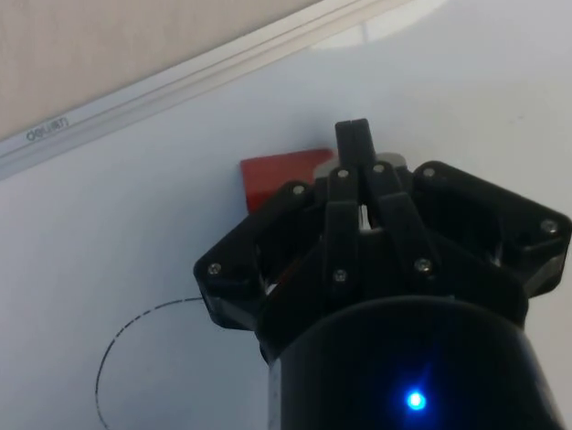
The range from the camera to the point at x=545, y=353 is 37.6 cm.
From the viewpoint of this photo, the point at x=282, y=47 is 26.9 cm away.
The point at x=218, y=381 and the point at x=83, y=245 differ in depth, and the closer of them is the point at x=83, y=245.
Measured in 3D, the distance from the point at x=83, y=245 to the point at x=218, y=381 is 12.2 cm.
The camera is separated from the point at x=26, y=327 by 31.8 cm.
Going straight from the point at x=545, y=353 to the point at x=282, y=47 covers 27.0 cm.
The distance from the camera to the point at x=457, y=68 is 28.3 cm.
